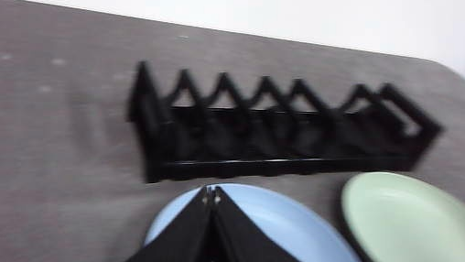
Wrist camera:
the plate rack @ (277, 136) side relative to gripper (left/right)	right
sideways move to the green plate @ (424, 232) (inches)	9.8 to the right
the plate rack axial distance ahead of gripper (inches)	14.5
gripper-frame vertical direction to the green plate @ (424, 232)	down
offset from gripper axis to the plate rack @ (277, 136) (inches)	3.3 to the right, then 5.3 down
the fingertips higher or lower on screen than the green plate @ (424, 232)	higher
